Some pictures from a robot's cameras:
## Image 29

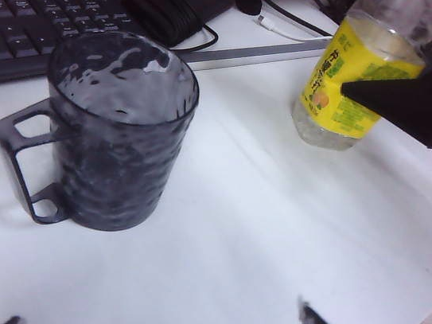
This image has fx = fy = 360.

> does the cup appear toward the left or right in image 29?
left
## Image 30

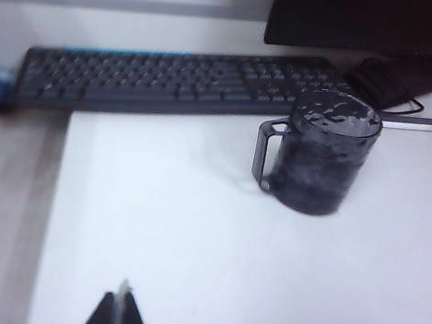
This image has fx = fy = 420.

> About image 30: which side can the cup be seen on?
right
